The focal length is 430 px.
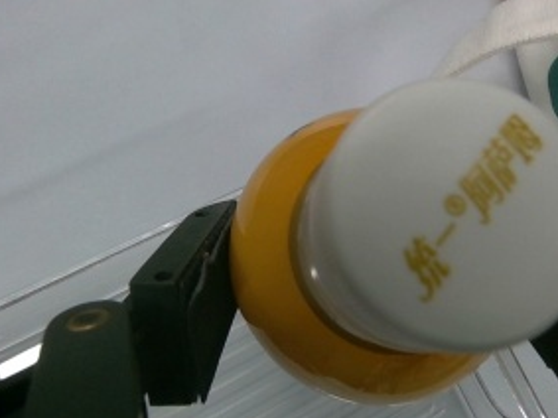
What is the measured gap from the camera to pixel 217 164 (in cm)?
22.0

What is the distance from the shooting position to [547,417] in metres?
0.204

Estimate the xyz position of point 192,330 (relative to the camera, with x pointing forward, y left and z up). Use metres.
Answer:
(0.073, 0.014, -0.020)

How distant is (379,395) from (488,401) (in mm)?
166

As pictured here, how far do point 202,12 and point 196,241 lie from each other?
185 millimetres

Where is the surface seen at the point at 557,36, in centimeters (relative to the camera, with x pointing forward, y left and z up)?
(12.5, -8.8, 5.5)

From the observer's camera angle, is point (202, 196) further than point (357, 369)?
Yes

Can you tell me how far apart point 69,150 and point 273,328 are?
18.0 cm

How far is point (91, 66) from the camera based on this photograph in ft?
0.742

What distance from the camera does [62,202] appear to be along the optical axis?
21.8 centimetres

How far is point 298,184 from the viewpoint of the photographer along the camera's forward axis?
8.1 cm

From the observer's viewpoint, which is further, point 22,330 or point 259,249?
point 22,330

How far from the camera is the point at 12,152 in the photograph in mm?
221

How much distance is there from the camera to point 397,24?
0.230m

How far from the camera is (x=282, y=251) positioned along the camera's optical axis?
7.9 centimetres

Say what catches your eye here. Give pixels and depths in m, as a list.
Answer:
- white cap [448, 211]: 0.047 m

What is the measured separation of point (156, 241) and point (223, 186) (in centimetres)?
4.2

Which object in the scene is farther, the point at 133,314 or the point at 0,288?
the point at 0,288
